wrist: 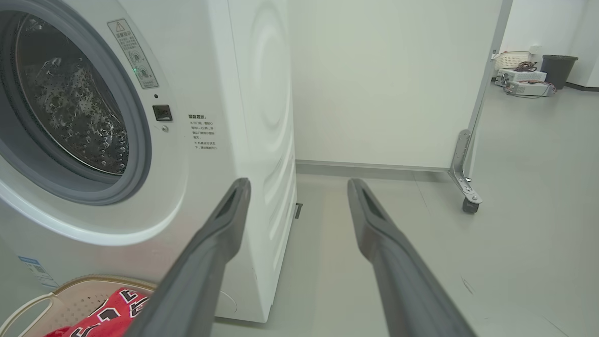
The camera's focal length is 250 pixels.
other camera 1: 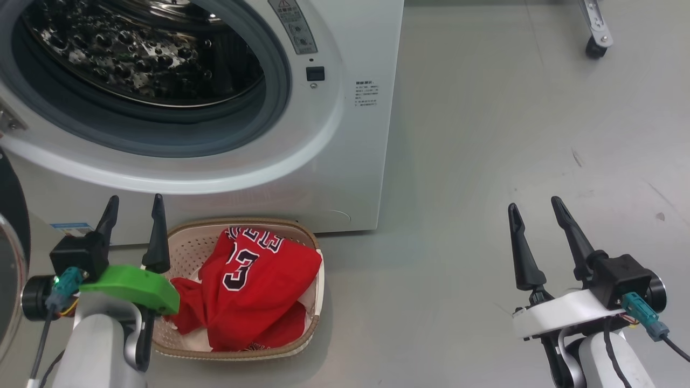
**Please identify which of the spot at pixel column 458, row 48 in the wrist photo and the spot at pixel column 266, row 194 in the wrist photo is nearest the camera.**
the spot at pixel column 266, row 194 in the wrist photo

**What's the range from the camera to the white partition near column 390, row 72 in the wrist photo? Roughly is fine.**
33 in

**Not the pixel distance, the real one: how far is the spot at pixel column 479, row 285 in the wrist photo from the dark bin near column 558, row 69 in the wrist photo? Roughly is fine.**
140 in

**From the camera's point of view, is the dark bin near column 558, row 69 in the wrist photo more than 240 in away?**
no

